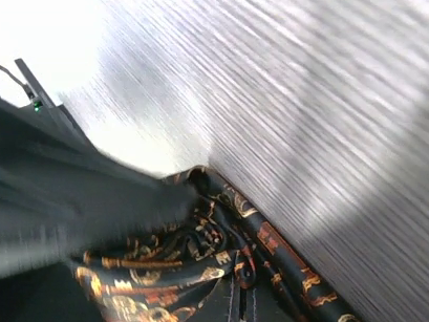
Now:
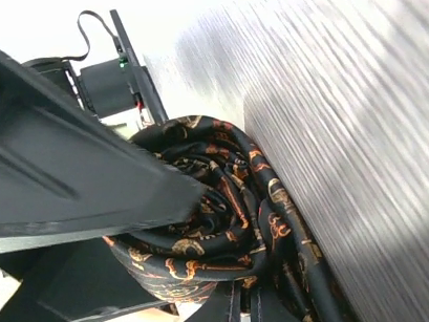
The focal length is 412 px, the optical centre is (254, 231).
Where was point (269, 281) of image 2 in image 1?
moved
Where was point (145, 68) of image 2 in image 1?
[62, 107]
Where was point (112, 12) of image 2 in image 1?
[18, 61]
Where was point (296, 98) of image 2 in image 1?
[197, 7]
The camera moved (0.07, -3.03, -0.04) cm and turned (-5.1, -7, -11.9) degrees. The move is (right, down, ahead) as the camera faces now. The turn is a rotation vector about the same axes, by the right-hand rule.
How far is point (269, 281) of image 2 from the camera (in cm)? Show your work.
In image 1: it moved, so can't triangulate
Estimated depth: about 12.2 cm
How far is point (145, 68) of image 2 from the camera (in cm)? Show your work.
In image 1: (62, 107)
Lens distortion: small
With the camera's turn undone = (62, 107) rotated by (5.1, 7, 11.9) degrees = (147, 41)
Shift in y = 41 - 68 = -27 px
Pixels from centre = 41 - 231 = -190 px
Depth = (focal length * move down - pixels from centre * move ahead) / shift = (412 * (-3.03) - (-190) * (-0.04)) / (-27) = (-1248.36 - 7.6) / (-27) = -1255.96 / (-27) = 46.5 cm
